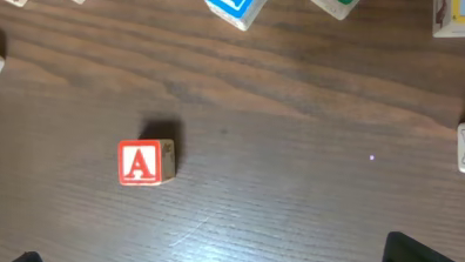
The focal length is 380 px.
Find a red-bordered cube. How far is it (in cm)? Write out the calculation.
Position in the image: (145, 155)
Edge pixels: (119, 162), (174, 162)
Span in pixels = 174 − 119 = 55 px
Real span ≈ 3.7 cm
Distance from the camera = focal length × real span ÷ span in pixels = 380 × 3.7 ÷ 55 = 25.6 cm
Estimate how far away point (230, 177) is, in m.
0.27
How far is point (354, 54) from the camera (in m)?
0.25
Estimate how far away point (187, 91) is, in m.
0.27
